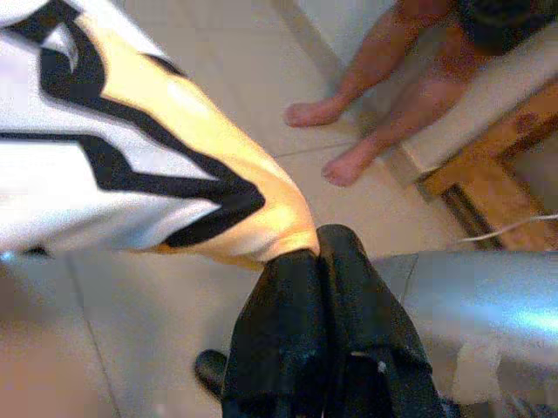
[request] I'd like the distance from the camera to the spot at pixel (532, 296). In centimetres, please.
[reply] roughly 18.5 centimetres
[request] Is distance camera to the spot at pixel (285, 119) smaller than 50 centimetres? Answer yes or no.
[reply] no
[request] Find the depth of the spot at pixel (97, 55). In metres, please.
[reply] roughly 0.086 metres
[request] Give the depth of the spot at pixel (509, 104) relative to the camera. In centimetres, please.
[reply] roughly 93.6 centimetres
